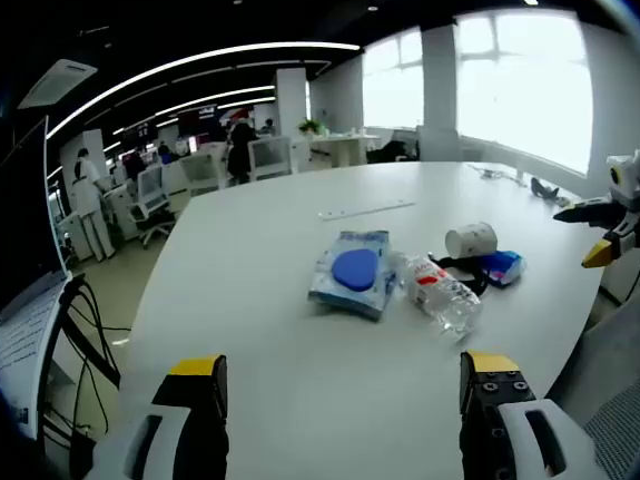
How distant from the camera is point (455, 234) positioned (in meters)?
0.36

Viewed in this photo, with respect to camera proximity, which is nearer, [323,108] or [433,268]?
[433,268]

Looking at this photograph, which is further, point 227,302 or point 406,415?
point 227,302

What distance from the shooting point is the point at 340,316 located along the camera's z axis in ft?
1.02

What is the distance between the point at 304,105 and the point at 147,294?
19.668ft

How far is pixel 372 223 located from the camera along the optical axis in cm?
56.9

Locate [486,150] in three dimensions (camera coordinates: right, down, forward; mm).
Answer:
(1888, -1073, 2088)

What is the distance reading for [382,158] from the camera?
2650 millimetres

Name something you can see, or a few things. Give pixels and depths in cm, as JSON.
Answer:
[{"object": "white counter", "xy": [292, 351], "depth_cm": 26.6}]

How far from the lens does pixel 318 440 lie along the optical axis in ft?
0.54

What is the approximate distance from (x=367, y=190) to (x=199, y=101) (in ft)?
20.00

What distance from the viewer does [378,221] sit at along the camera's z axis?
576 millimetres

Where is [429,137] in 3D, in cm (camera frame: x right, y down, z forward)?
(75.0, -73.6, 142.9)

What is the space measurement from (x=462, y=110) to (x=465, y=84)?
1.247 ft

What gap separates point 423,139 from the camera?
141.3 centimetres

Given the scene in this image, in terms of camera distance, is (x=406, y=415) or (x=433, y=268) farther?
(x=433, y=268)

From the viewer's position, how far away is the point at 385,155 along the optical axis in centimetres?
262.2

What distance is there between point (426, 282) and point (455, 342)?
0.295 ft
